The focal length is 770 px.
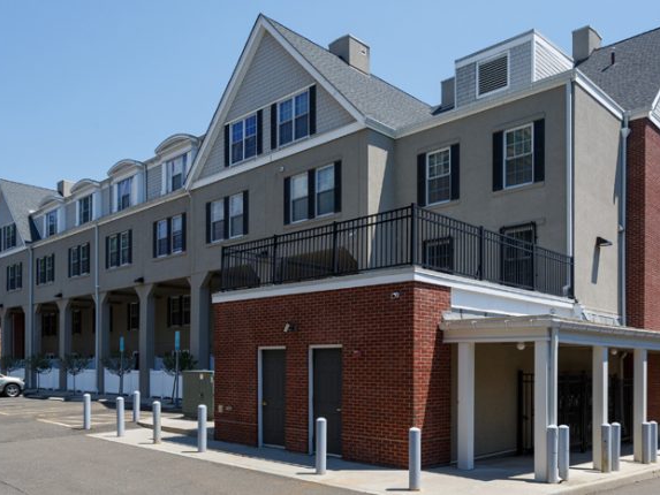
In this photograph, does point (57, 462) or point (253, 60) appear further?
point (253, 60)

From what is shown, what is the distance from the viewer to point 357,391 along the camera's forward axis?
13.9m

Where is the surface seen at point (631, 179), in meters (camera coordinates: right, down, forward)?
(8.11, -1.84, 20.11)

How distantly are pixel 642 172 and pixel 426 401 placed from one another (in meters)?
10.6

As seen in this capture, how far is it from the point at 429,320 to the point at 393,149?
9.36 meters

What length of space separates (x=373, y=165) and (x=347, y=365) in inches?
325

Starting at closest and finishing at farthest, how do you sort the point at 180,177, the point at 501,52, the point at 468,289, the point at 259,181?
the point at 468,289, the point at 501,52, the point at 259,181, the point at 180,177

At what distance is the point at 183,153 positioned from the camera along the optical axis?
3209 centimetres

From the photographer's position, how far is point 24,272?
45.9 m

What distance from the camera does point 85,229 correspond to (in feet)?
126

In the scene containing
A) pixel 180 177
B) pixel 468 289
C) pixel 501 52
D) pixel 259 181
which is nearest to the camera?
pixel 468 289

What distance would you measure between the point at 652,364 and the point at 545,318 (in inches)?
411

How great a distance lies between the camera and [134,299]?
132 ft

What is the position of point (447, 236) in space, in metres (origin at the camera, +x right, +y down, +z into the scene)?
(2.74, -0.26, 17.80)

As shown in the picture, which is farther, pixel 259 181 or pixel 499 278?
pixel 259 181

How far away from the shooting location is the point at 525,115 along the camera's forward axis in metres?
18.6

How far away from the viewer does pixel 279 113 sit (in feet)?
80.3

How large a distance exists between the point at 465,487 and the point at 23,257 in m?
40.1

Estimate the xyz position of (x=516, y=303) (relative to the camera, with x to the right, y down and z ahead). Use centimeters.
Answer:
(379, 114, 1540)

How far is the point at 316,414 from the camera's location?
15.2 metres

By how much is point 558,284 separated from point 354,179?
6.63 meters

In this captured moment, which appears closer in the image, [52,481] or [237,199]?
[52,481]

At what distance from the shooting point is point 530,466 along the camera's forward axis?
44.6 ft
